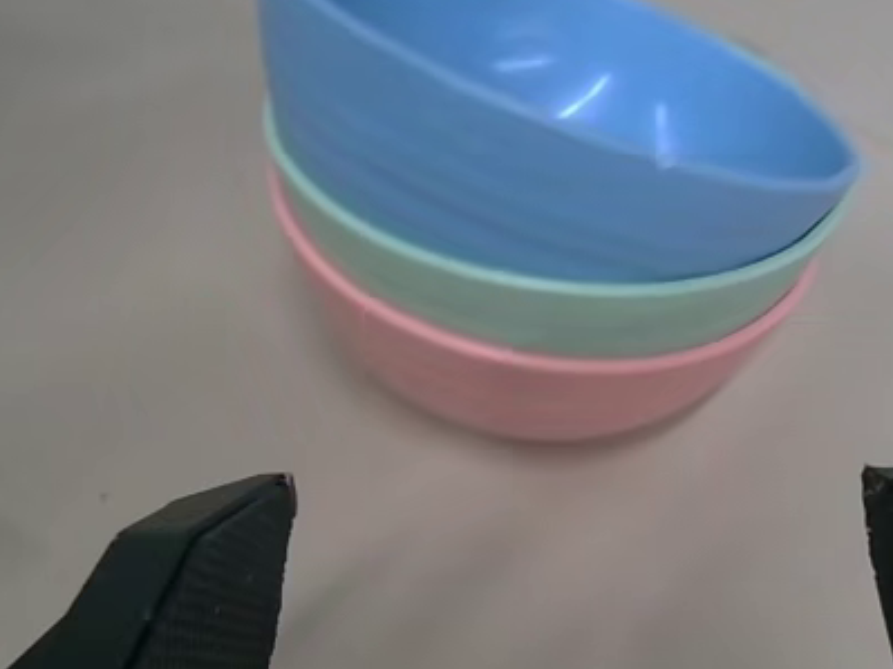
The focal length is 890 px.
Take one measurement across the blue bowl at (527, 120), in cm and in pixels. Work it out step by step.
Actual size: about 12.6 cm
Endpoints: (263, 26), (815, 223)
Size in pixels = sqrt((815 - 263)^2 + (223 - 26)^2) = 586 px
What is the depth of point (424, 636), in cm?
19.3
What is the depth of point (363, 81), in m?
0.164
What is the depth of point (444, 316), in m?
0.185
